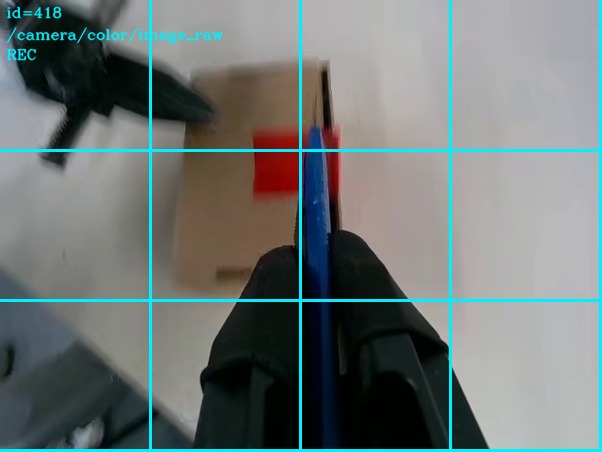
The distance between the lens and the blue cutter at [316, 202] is 90 millimetres.
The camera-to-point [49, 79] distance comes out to 189 millimetres.
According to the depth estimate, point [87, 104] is 210 millimetres from the camera.
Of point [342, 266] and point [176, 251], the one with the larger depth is point [176, 251].
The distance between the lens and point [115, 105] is 215 millimetres.
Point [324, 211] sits 89 millimetres from the camera.
